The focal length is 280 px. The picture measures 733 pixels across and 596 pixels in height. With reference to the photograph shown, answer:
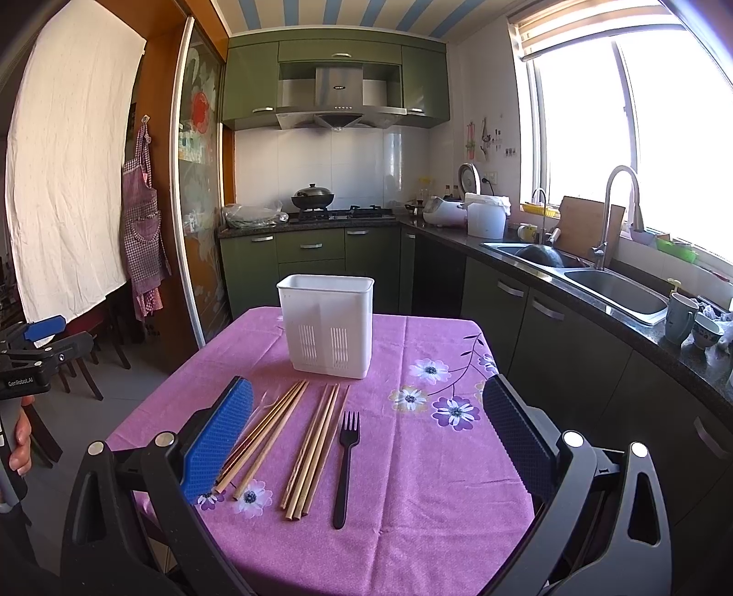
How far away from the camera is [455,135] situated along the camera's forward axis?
6.074 ft

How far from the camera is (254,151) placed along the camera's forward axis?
2.000 metres

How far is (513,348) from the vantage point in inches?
33.84

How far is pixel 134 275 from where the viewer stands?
1065 mm

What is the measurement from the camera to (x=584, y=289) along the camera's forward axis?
0.599 meters

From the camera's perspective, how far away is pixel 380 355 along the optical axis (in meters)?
0.524

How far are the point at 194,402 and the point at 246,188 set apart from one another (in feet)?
7.137

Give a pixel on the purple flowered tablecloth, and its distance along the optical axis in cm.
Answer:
(426,463), 29.6 cm

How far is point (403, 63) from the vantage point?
158.8cm

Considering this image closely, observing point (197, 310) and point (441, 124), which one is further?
point (441, 124)

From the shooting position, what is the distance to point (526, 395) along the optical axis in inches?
30.89

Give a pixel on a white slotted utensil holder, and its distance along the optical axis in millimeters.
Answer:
[326,325], 423 millimeters

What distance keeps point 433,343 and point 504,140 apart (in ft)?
5.185

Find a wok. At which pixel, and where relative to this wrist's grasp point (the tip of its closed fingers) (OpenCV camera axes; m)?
(314, 197), offset (-0.354, -0.782, 1.769)

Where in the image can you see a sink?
(609, 284)

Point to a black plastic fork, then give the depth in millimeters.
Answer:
(346,459), 303 millimeters

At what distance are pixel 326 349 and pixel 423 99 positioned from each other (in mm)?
2149

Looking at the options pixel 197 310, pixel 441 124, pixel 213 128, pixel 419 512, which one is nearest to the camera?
pixel 419 512

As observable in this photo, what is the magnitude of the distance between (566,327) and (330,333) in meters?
0.613

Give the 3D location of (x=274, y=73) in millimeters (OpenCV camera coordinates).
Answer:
(-654, -1664, 1474)

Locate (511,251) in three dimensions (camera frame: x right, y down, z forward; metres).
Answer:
(0.638, -0.220, 1.097)

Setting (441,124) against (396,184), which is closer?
(441,124)
